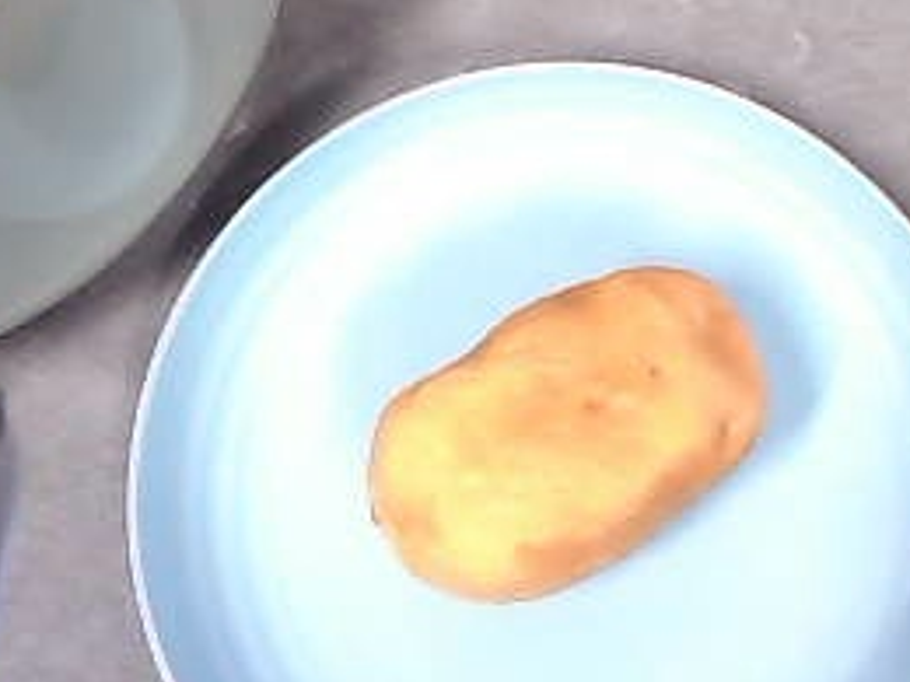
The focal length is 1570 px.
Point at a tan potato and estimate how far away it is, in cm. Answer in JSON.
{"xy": [603, 407], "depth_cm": 33.1}
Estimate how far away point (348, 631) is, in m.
0.366
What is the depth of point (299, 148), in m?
0.423
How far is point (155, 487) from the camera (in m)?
0.367
